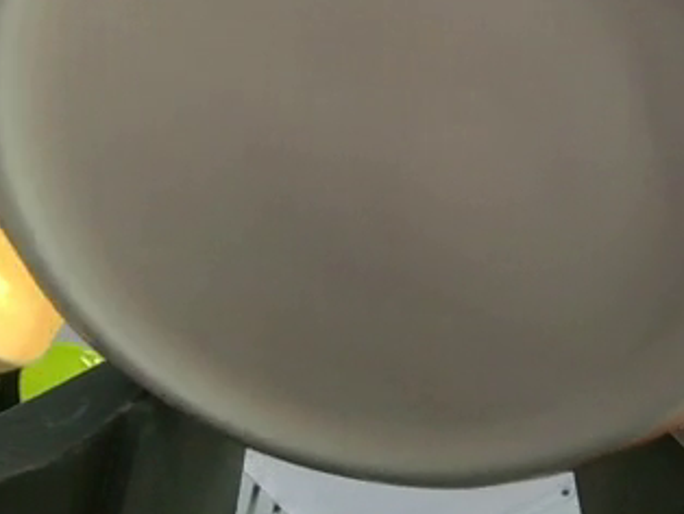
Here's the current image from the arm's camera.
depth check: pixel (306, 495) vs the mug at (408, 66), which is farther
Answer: pixel (306, 495)
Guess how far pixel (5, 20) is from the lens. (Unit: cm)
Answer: 7.2 centimeters
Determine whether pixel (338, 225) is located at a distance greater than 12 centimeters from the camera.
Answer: no
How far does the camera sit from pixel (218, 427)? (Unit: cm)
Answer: 9.3 centimeters
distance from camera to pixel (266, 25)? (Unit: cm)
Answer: 7.3 centimeters
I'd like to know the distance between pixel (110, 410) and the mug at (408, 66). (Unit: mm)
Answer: 48 millimeters
